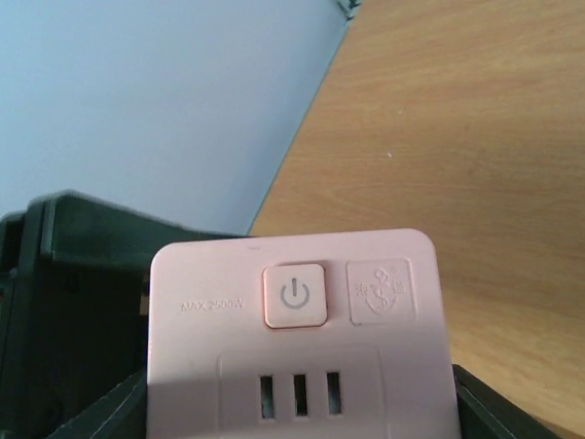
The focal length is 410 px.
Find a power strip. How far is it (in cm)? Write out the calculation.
Location: (300, 372)
Endpoints: (148, 361), (450, 361)
Apparent size = 450 - 148 = 302 px
Real size ≈ 5.8 cm
Depth = focal length * real size / apparent size = 410 * 5.8 / 302 = 7.9 cm
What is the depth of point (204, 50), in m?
0.587
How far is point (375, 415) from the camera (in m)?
0.074
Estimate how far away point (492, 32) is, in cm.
44.1
